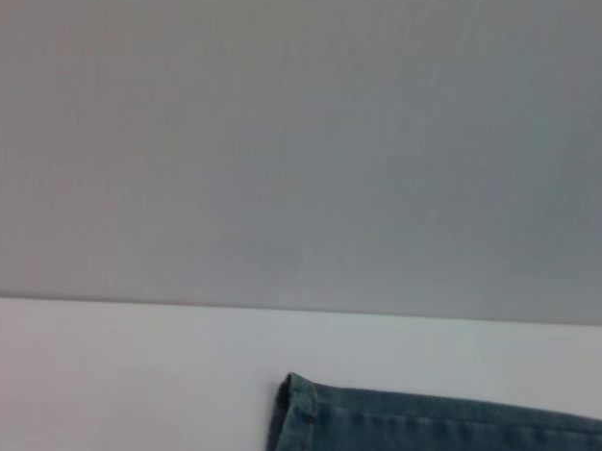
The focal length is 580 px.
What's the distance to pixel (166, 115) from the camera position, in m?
Estimated at 0.344 meters.
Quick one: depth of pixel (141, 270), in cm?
Roughly 42.2 centimeters from the viewpoint.
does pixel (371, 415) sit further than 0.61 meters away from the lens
No.
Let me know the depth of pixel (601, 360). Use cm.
It's about 47.6 centimeters away.
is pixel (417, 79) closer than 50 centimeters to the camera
Yes.
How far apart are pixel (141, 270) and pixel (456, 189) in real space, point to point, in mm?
Roughly 227 millimeters in a straight line.
